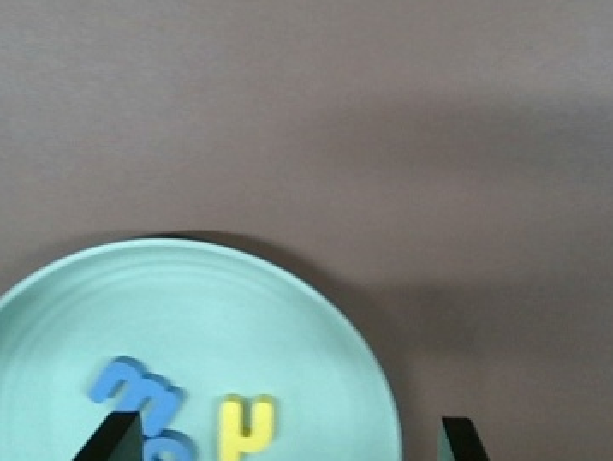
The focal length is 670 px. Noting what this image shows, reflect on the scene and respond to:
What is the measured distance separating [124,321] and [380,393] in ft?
0.389

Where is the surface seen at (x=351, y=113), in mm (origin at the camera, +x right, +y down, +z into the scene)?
(20, -51, 289)

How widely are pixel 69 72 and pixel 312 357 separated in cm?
16.3

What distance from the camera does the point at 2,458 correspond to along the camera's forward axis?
309mm

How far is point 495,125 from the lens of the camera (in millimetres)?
289

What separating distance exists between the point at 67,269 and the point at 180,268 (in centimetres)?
4.6

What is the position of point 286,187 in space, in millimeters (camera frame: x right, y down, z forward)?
(-8, -19, 295)

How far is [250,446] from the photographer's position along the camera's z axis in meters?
0.305

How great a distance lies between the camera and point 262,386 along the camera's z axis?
1.006 ft

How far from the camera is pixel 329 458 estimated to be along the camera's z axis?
12.22 inches

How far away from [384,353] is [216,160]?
11.7cm

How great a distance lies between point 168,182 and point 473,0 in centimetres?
15.4

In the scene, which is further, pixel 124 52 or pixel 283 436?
pixel 283 436

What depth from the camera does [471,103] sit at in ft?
0.943

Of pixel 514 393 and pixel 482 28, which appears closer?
pixel 482 28

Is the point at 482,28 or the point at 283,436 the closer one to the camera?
the point at 482,28

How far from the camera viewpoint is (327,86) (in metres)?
0.286

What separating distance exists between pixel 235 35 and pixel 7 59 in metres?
0.098

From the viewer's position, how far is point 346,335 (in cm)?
28.1

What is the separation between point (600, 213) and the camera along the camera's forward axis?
297 mm

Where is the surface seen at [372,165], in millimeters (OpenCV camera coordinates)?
(29, -29, 293)
